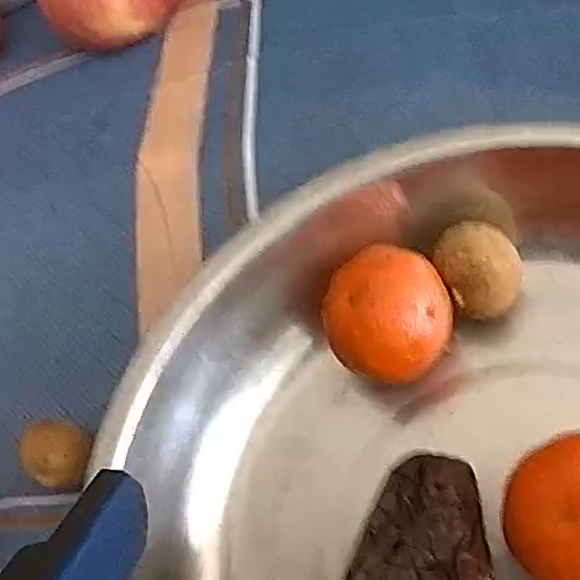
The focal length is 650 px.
Question: 2 inches of clearance, enough for the small brown round fruit at (476, 259)? Answer yes or no.
Answer: Yes

Question: For my depth test, please say which of the tangerine at (570, 491) and the small brown round fruit at (476, 259) is the farther object.
Answer: It's the small brown round fruit.

Question: Kindly provide the distance between the small brown round fruit at (476, 259) and the tangerine at (570, 491). Roughly is fine.
Answer: About 3 inches.

